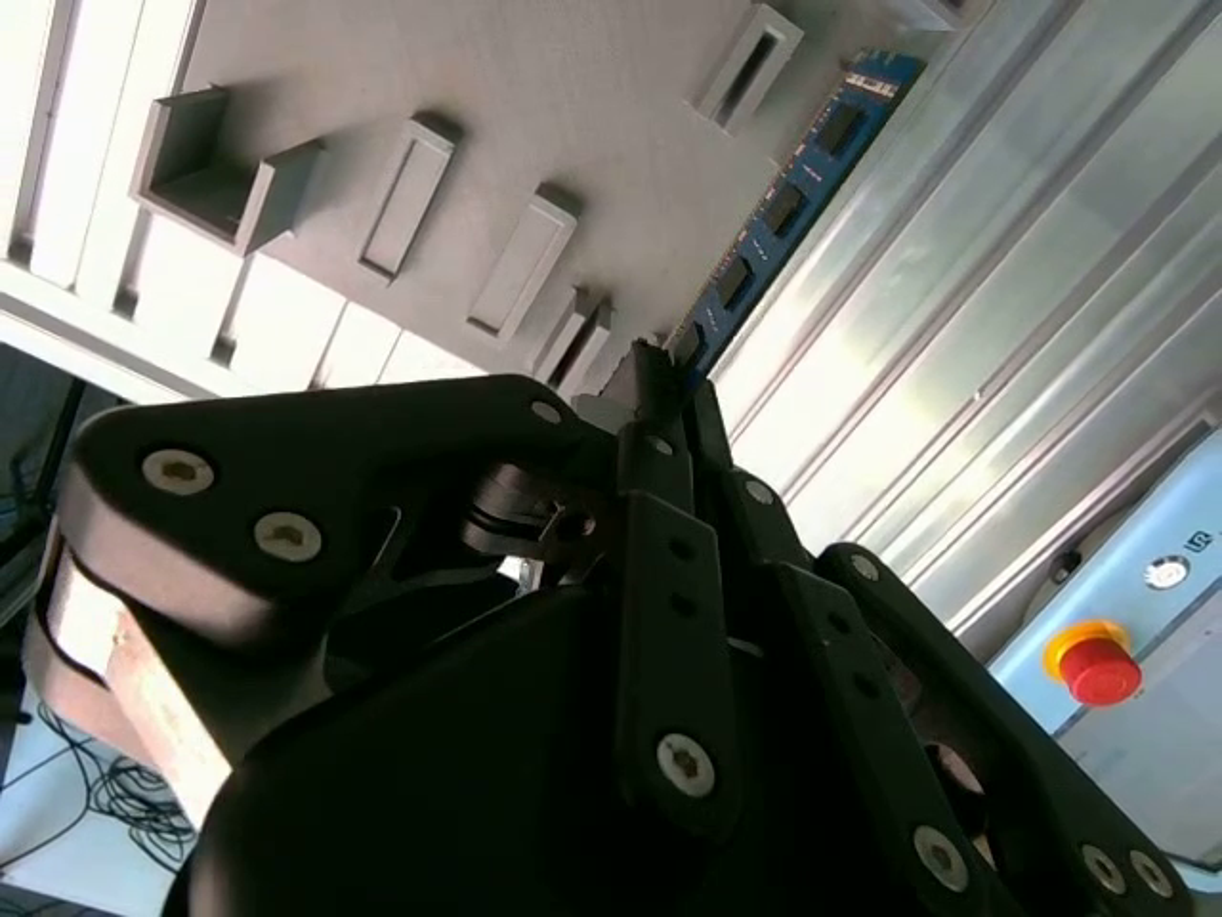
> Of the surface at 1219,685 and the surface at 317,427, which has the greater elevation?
the surface at 317,427
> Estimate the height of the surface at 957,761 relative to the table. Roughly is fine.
21 cm
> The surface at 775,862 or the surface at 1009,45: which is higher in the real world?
the surface at 775,862
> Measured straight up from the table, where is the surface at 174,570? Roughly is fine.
22 cm
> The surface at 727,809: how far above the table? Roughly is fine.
24 cm
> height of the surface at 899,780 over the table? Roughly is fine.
23 cm
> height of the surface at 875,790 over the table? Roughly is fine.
23 cm
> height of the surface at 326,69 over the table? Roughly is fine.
0 cm
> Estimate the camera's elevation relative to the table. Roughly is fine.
28 cm
